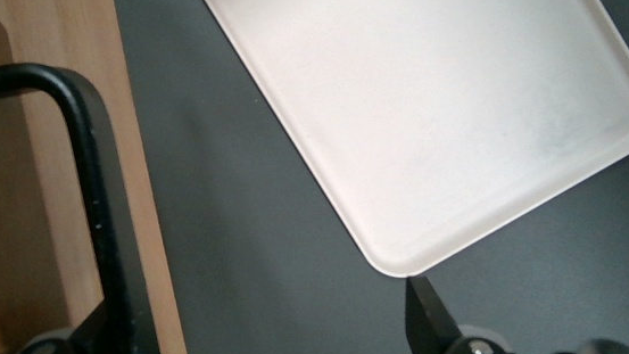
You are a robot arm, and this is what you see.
Input: Give me the in-plane correction for aiming the gripper at the point near 91,203. Give it in inches. Round it.
Output: left 2 in, up 2 in
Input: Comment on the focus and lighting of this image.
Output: The lighting is soft and the image is a little soft in focus, but the main shapes are clear.
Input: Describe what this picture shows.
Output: A white tray-like object with rounded corners and a raised rim lies on a dark grey surface, with light wood and a curved black bar on the left and dark gripper parts along the bottom.
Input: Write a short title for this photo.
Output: White tray on a grey surface
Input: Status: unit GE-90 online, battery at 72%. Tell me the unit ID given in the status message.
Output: The unit ID is GE-90.
